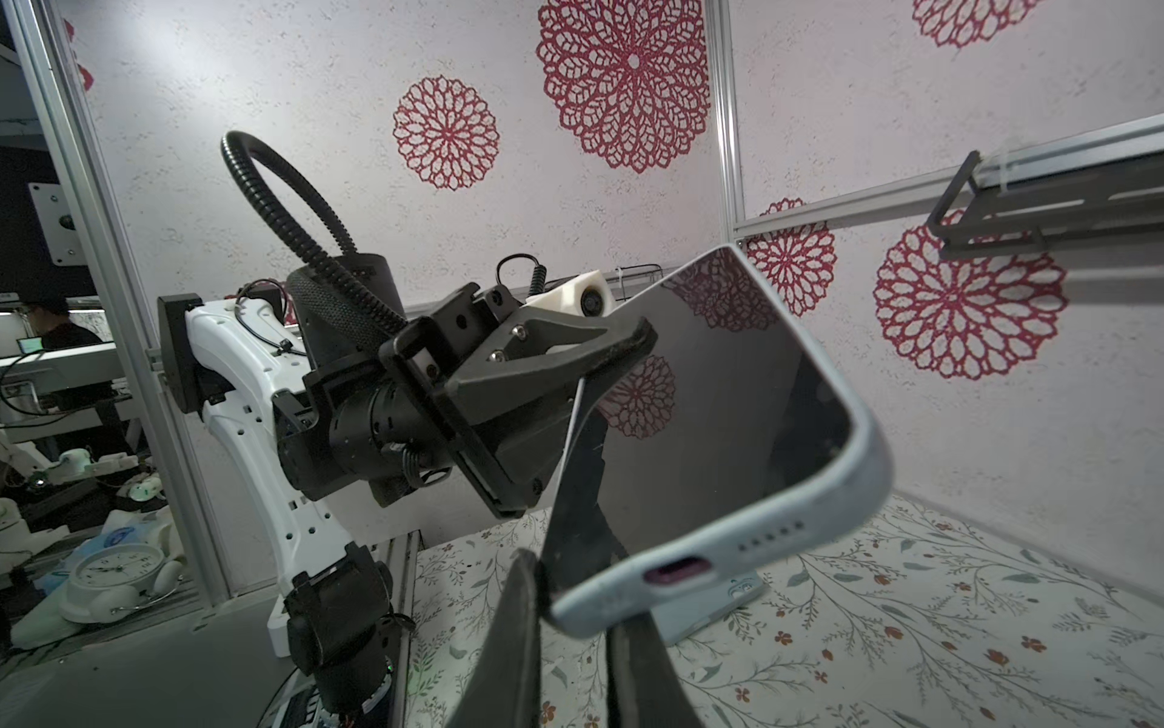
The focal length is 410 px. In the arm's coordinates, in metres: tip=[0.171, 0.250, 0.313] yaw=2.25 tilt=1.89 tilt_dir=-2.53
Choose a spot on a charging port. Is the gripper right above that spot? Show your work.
Charging port: pixel (680, 571)
Where the gripper would land: (579, 588)
Offset right in the image: about 0.021 m
Offset up in the image: about -0.020 m (measured in the arm's xy plane; from this camera angle, the point appears above the landing spot)
Image right, in the arm's axes = (cos(yaw), sin(yaw)) = (cos(2.25), sin(2.25)) = (-0.628, 0.778)
Image up, in the arm's axes = (-sin(yaw), cos(yaw)) = (-0.778, -0.628)
Move = offset right * image right + offset up * image up = 0.021 * (-0.628, 0.778) + (-0.020) * (-0.778, -0.628) = (0.002, 0.029) m
New position = tip + move = (0.171, 0.250) + (0.002, 0.029) = (0.173, 0.279) m
Distance to move = sqrt(0.002^2 + 0.029^2) = 0.029 m
Lined up (within 0.02 m)? 0.029 >= 0.02, so no
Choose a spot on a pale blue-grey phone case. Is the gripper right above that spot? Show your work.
Pale blue-grey phone case: pixel (792, 523)
Where the gripper would land: (579, 588)
Offset right in the image: about 0.040 m
Offset up in the image: about -0.026 m (measured in the arm's xy plane; from this camera angle, the point appears above the landing spot)
Image right, in the arm's axes = (cos(yaw), sin(yaw)) = (cos(2.25), sin(2.25)) = (-0.628, 0.778)
Image up, in the arm's axes = (-sin(yaw), cos(yaw)) = (-0.778, -0.628)
Move = offset right * image right + offset up * image up = 0.040 * (-0.628, 0.778) + (-0.026) * (-0.778, -0.628) = (-0.005, 0.047) m
New position = tip + move = (0.171, 0.250) + (-0.005, 0.047) = (0.166, 0.297) m
Distance to move = sqrt((-0.005)^2 + 0.047^2) = 0.047 m
Lined up (within 0.02 m)? 0.047 >= 0.02, so no
